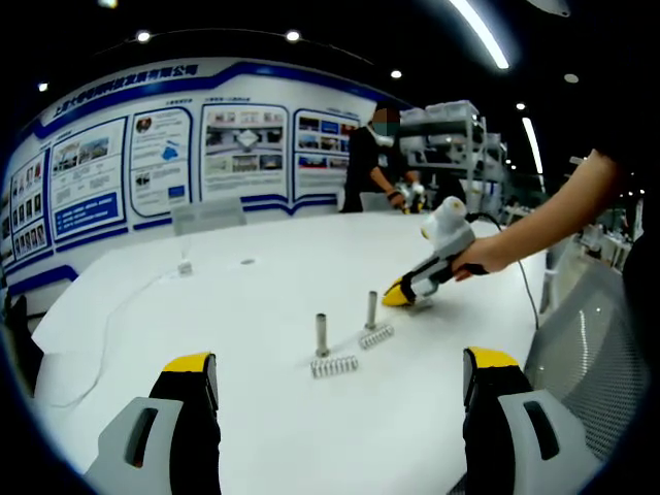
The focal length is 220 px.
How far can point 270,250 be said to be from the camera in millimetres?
649

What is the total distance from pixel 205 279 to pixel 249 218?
1.865m

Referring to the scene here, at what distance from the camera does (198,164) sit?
5.480 ft

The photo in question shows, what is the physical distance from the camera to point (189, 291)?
0.378 metres

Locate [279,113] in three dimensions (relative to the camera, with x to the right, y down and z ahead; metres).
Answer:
(-0.612, -1.498, 1.967)

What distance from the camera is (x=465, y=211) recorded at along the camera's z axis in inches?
10.22

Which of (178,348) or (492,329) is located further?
(492,329)

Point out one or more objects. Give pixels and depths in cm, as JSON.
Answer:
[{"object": "pins", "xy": [322, 335], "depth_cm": 23.6}, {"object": "table", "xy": [278, 278], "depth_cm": 45.5}]

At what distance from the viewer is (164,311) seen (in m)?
0.296

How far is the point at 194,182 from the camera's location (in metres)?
1.700

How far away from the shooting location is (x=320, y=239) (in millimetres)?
767

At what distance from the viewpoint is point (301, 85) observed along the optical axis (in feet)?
6.476

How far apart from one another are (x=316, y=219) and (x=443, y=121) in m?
1.975

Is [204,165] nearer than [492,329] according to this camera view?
No

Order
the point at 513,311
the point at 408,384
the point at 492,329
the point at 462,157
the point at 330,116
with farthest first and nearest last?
the point at 330,116 → the point at 462,157 → the point at 513,311 → the point at 492,329 → the point at 408,384

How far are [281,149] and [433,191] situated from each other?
1799 millimetres

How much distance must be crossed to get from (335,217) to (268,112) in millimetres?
1580

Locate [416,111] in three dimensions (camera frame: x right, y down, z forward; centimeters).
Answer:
(98.8, -175.2, 218.7)
